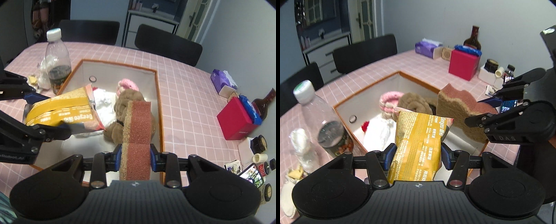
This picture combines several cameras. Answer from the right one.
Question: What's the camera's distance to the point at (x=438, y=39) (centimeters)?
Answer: 68.4cm

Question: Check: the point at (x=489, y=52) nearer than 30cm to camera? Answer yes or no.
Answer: no

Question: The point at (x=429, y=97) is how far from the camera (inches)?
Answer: 12.8in

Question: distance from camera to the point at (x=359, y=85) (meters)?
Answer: 0.486m

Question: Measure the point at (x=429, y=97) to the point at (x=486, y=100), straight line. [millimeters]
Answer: 162mm

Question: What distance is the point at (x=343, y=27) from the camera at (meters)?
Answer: 1.494m

